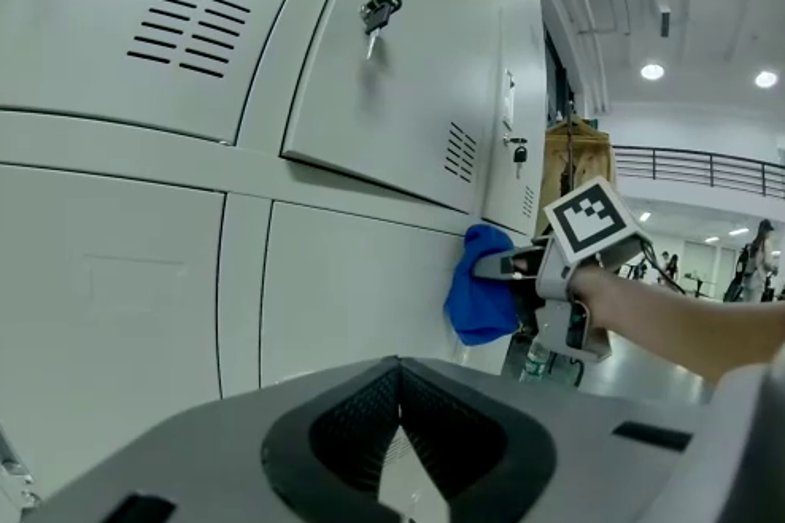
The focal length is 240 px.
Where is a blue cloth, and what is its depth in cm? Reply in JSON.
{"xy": [482, 310], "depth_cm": 28.2}
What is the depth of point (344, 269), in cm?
20.1
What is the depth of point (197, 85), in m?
0.107
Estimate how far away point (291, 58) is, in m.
0.142
